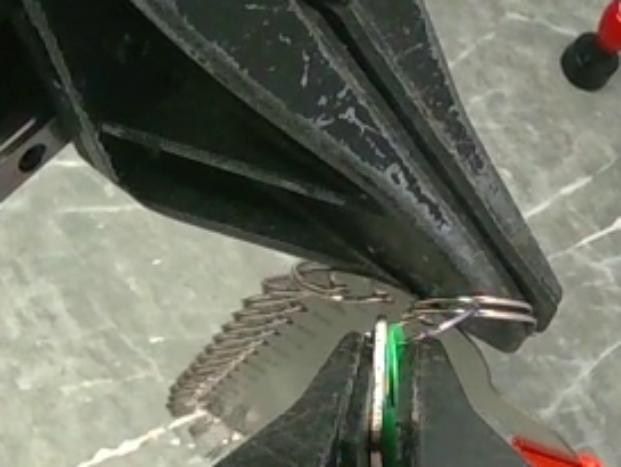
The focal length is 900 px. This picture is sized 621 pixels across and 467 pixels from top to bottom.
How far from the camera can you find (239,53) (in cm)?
11.7

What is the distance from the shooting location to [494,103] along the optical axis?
641mm

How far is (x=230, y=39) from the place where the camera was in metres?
0.116

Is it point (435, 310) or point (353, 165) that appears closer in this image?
point (353, 165)

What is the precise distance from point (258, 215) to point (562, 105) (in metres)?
0.539

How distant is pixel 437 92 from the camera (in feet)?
0.438

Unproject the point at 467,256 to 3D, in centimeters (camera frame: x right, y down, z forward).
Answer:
(2.5, 0.4, 14.1)

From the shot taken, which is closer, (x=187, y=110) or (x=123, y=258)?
(x=187, y=110)

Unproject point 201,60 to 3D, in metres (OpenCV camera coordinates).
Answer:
(-0.014, -0.022, 0.117)

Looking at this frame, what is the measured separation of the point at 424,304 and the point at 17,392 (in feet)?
1.293

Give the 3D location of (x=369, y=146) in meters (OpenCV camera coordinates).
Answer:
(0.009, -0.012, 0.130)

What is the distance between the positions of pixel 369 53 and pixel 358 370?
4.5 cm

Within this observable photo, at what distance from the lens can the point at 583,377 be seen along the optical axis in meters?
0.574

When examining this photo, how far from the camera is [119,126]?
0.493 ft

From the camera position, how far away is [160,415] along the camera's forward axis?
50.9cm

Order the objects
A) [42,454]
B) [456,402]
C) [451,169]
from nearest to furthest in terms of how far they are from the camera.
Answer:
1. [456,402]
2. [451,169]
3. [42,454]

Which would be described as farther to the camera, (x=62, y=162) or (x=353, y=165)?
(x=62, y=162)

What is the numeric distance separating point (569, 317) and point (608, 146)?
0.145 metres

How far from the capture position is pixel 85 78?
0.140 meters

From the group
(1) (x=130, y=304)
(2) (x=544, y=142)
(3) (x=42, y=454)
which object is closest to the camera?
(3) (x=42, y=454)

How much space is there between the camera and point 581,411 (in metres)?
0.565

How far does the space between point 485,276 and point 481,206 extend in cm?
1.2
